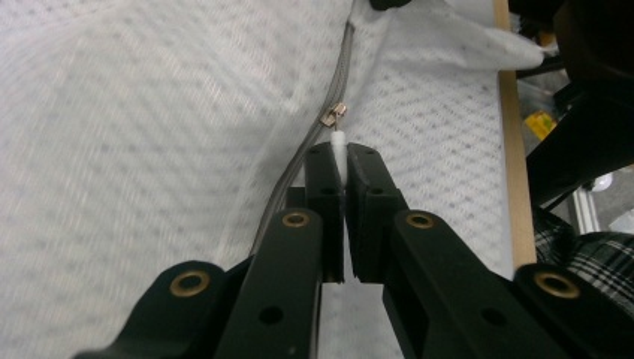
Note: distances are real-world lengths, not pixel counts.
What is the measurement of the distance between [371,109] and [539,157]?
237mm

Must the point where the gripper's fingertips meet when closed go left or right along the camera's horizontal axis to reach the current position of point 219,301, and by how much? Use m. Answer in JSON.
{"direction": "left", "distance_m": 0.027}

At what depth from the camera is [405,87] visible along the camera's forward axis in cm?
18.6

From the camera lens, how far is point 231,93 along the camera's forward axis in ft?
0.505

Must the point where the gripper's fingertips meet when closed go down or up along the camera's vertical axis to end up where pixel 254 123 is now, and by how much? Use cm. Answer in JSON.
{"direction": "up", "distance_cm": 2.8}

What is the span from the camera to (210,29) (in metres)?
0.168

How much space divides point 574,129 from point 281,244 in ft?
1.023

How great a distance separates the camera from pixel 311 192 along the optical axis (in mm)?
85

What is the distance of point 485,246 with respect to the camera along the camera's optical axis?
0.496 feet

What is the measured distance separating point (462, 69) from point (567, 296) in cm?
17.2

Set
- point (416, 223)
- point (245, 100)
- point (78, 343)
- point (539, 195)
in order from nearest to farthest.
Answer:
point (416, 223) < point (78, 343) < point (245, 100) < point (539, 195)

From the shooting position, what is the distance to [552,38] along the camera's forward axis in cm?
113.0

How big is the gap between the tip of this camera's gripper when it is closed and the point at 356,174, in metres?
0.021

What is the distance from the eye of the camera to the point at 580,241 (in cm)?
25.2

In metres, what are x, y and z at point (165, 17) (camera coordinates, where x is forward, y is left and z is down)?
(0.163, 0.077, -0.082)

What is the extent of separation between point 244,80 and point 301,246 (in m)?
0.118

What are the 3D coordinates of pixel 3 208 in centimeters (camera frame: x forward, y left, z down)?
(11.4, 11.0, 1.0)

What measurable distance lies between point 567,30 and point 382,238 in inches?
8.84

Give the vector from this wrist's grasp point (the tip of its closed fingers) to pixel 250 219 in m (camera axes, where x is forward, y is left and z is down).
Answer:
(0.031, 0.039, 0.015)

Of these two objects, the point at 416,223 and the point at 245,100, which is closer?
the point at 416,223

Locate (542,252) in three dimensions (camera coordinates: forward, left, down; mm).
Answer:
(261, -182, 58)

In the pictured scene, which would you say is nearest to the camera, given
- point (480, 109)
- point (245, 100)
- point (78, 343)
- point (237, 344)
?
point (237, 344)

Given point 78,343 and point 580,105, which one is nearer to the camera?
point 78,343

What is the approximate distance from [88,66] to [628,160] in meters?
0.396

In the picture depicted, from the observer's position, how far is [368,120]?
174 millimetres

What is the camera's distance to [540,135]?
105.6 centimetres

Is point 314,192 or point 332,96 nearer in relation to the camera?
point 314,192
